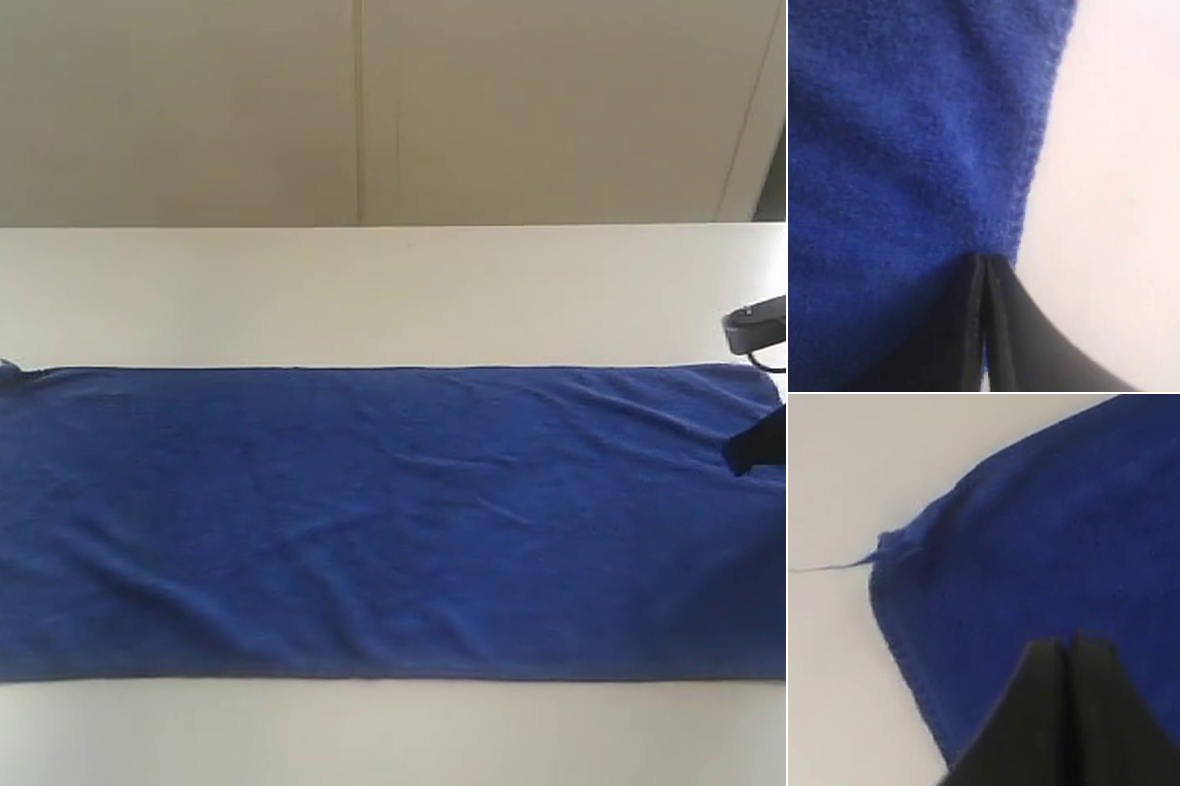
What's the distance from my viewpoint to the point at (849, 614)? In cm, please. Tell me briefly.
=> Looks like 31.1 cm.
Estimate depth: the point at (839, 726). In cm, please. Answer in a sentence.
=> I'd say 30.6 cm.
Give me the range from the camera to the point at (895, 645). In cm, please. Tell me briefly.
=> Depth: 30.7 cm.
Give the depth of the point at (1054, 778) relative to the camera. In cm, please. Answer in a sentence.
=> Its depth is about 8.4 cm.
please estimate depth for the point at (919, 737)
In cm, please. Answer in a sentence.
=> It's roughly 30.5 cm from the lens.
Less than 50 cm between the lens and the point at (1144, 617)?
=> Yes
